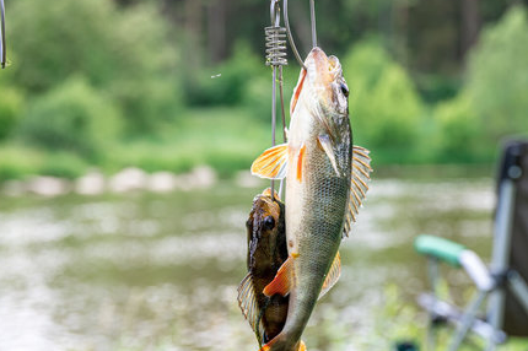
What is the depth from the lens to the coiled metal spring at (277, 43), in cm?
75.4
